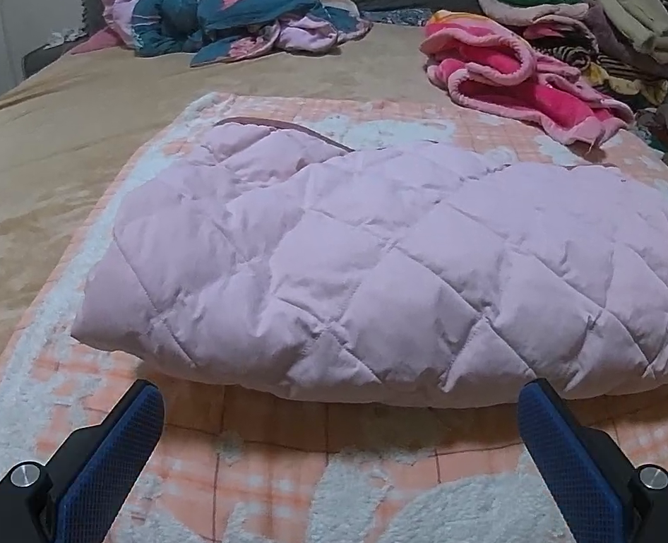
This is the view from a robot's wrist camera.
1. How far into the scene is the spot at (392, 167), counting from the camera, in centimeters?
Looks like 36.3 cm.
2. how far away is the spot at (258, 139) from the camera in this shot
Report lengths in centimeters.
42.0 cm from the camera.
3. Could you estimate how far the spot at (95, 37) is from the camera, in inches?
It's 60.2 in away.
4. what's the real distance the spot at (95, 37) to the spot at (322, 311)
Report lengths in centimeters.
Around 197.4 cm, point to point.
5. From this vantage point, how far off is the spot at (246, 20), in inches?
The camera is 44.1 in from the spot at (246, 20).
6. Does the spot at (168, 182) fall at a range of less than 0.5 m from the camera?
yep
